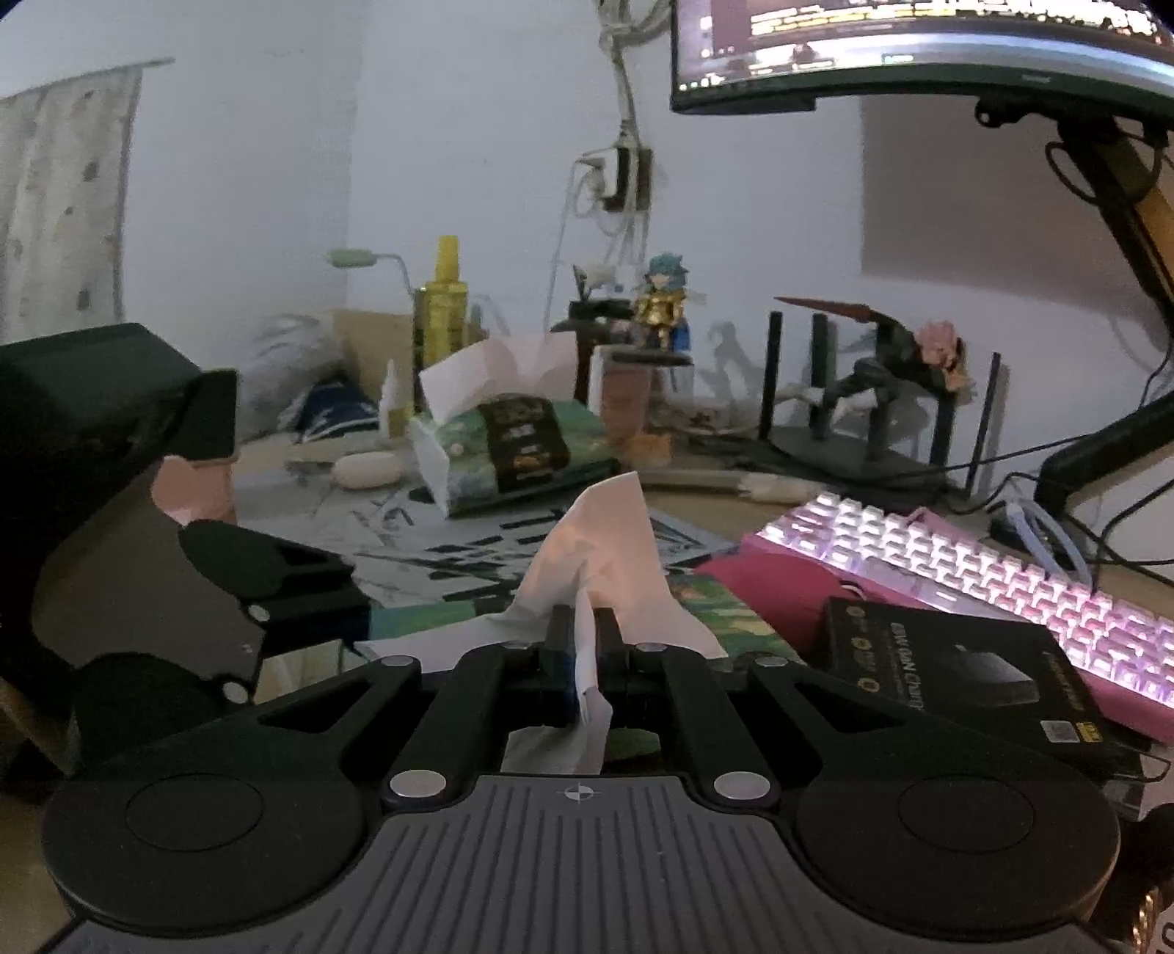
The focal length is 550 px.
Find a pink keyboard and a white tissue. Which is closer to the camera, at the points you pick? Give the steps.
Pink keyboard: at (874, 538), depth ≈ 31.6 cm
White tissue: at (540, 365), depth ≈ 40.8 cm
Depths: 31.6 < 40.8
Closer: pink keyboard
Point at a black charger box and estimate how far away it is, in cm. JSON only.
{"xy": [1000, 677], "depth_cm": 16.3}
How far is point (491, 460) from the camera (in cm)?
38.3
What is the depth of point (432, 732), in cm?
6.6
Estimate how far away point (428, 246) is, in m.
1.281
